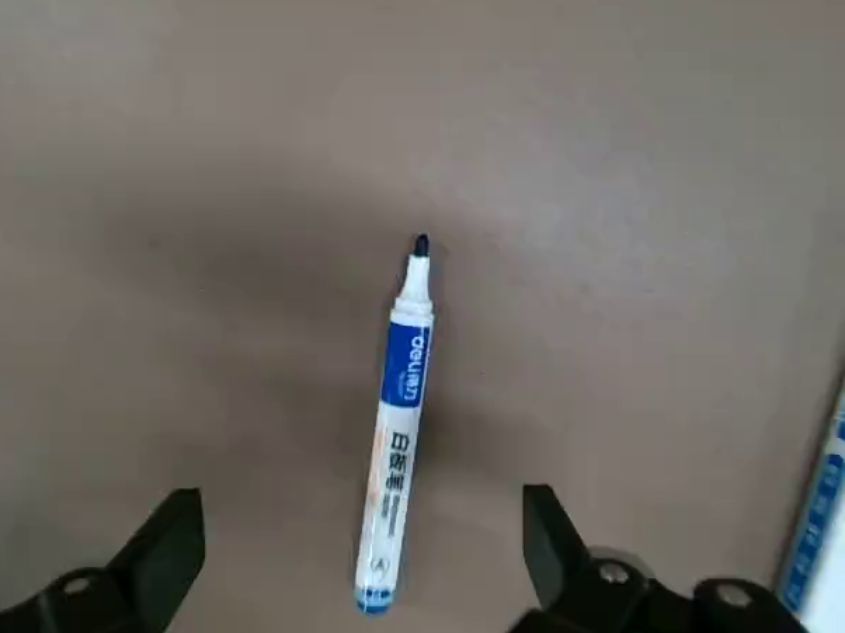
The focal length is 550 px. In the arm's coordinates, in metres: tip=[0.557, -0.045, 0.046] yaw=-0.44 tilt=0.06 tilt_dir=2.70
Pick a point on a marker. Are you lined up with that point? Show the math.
Marker: pixel (396, 437)
Where the gripper would land: (378, 446)
Offset right in the picture ≈ 0.006 m
Offset up in the picture ≈ 0.003 m
Picture right, in the arm's axes = (cos(yaw), sin(yaw)) = (cos(-0.44), sin(-0.44)) = (0.905, -0.426)
Picture up, in the arm's axes = (-sin(yaw), cos(yaw)) = (0.426, 0.905)
Move = offset right × picture right + offset up × picture up = 0.006 × (0.905, -0.426) + 0.003 × (0.426, 0.905) = (0.007, 0.000) m
New position = tip + move = (0.557, -0.045) + (0.007, 0.000) = (0.564, -0.045) m
Distance to move = √(0.007² + 0.000²) = 0.007 m
Lined up (within 0.02 m)? 0.007 < 0.02, so yes
